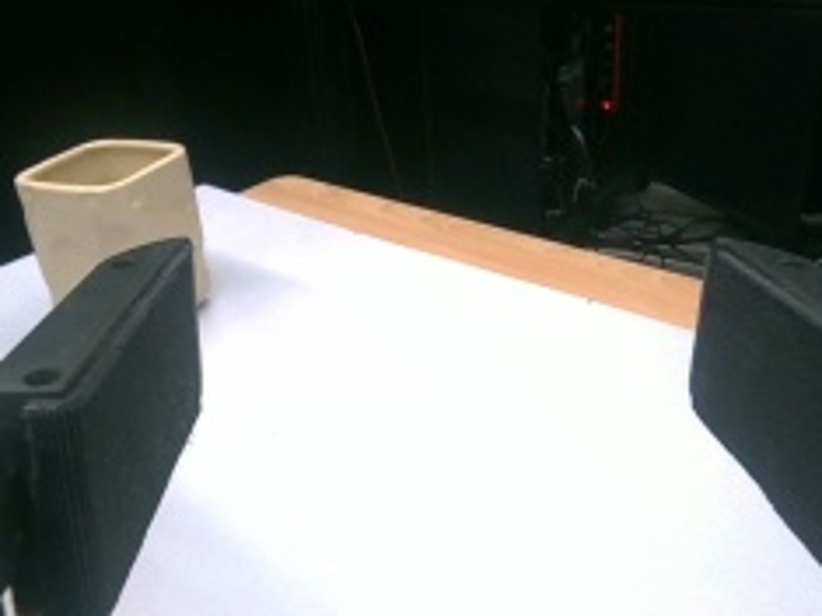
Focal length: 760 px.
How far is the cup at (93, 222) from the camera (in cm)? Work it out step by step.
Physical span ≈ 10.2 cm
Opposite edges: (26, 222), (201, 222)
Span in the image = 201 - 26 = 175 px
Depth = focal length · physical span / span in the image = 760 · 10.2 / 175 = 44.3 cm
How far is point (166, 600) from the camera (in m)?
0.30
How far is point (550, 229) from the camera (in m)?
1.92
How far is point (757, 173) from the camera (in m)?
1.79
